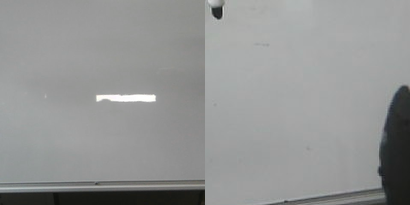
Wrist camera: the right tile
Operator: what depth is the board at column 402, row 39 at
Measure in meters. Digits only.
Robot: 0.283
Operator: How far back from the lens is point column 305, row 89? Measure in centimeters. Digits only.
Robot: 30.0
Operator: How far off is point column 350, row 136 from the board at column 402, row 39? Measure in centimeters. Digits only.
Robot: 8.6
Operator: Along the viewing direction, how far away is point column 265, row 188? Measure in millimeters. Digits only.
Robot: 374
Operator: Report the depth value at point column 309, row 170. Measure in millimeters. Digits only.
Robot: 367
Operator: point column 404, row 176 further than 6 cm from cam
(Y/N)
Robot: Y
